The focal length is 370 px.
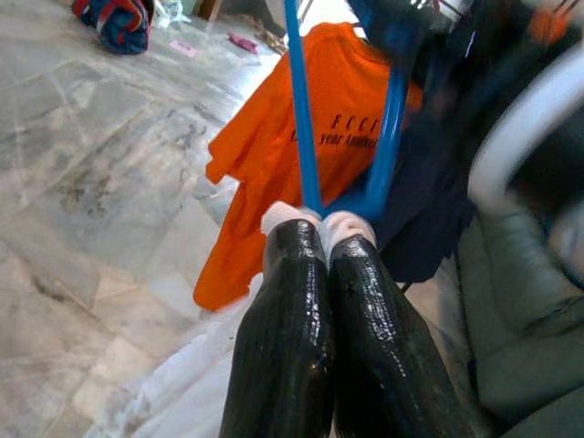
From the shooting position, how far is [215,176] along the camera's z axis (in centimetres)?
66.5

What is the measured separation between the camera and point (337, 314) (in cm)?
6.7

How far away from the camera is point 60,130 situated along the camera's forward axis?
3.705ft

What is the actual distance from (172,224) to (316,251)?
3.564 ft

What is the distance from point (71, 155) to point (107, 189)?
15.5 cm

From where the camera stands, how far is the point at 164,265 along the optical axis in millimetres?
988

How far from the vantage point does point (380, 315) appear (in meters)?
0.06

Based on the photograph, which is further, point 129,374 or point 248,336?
point 129,374

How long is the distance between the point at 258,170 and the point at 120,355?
20.28 inches

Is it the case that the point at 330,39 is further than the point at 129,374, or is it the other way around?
the point at 129,374

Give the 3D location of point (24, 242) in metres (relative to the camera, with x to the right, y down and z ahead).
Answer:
(-0.631, 0.057, 0.847)

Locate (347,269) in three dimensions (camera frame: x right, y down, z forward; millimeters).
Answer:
(10, 10, 73)

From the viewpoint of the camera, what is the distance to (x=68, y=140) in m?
1.12

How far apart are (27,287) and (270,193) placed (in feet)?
1.88

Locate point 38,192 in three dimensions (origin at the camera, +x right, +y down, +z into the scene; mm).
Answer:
(-665, -64, 944)

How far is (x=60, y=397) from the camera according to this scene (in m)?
0.69

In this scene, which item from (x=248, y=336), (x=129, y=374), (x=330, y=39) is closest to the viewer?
(x=248, y=336)

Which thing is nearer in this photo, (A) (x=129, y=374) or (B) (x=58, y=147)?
(A) (x=129, y=374)

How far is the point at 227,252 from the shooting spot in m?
0.79

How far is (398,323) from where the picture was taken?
0.201 feet

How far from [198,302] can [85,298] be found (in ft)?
0.83

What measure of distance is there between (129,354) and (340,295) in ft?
2.86

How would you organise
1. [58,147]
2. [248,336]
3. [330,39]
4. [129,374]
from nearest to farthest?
[248,336] < [330,39] < [129,374] < [58,147]
